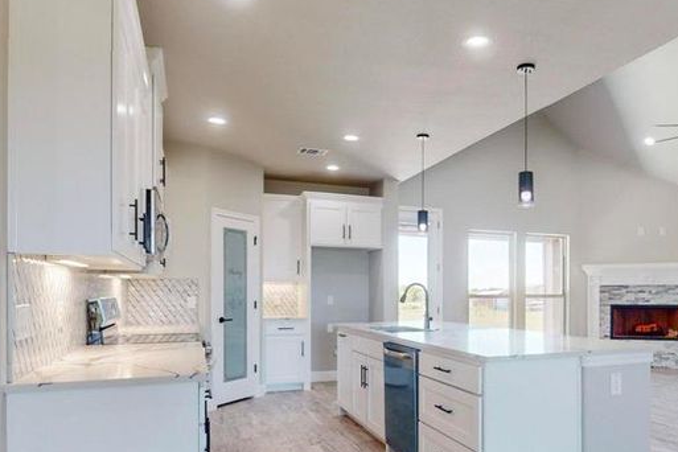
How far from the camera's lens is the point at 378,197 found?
6723 millimetres

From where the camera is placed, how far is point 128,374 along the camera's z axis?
80.4 inches

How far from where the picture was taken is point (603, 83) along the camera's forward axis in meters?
6.62

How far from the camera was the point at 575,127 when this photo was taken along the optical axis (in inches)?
307

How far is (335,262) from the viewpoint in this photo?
7.03 metres

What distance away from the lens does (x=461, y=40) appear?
3058 millimetres

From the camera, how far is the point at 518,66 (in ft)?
10.9

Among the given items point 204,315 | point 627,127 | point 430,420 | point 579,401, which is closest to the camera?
point 579,401

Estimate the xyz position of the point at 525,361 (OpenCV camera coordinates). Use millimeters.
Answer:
(959, 693, 2476)

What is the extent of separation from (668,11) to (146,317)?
4.84 m

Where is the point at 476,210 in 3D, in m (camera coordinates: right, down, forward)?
(2.09, -0.22, 7.62)

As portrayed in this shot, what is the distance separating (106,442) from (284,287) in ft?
15.3

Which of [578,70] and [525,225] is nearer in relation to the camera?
[578,70]

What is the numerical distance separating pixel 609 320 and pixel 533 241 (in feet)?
5.83

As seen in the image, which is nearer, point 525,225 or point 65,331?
point 65,331

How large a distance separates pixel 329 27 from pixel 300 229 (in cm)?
367

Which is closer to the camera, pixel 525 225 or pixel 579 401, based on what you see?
pixel 579 401

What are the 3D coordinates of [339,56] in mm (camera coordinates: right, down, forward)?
(34, -1029, 3405)

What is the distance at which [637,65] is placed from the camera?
5950mm

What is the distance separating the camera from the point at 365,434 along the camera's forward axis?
4278 millimetres

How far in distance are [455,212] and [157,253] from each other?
199 inches

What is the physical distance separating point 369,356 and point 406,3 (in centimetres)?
254

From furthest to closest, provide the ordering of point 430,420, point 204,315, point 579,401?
point 204,315, point 430,420, point 579,401
